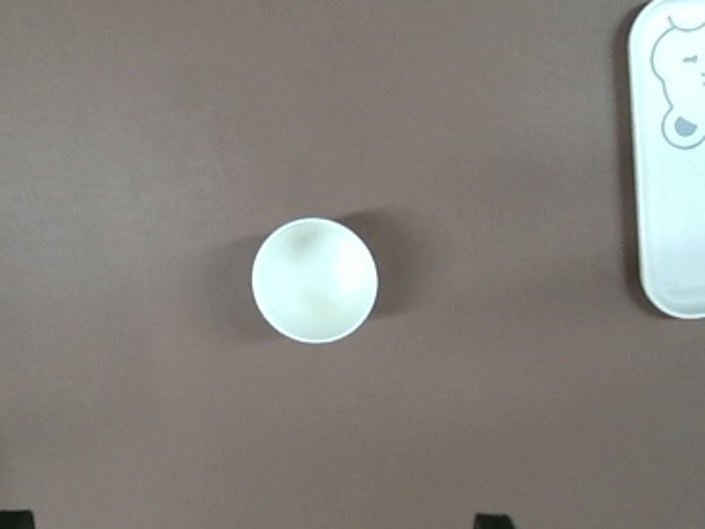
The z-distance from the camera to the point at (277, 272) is 47.3 cm.
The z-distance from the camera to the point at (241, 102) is 52.6 cm.
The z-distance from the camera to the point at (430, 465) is 55.4 cm.
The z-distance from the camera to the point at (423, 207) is 53.3 cm.
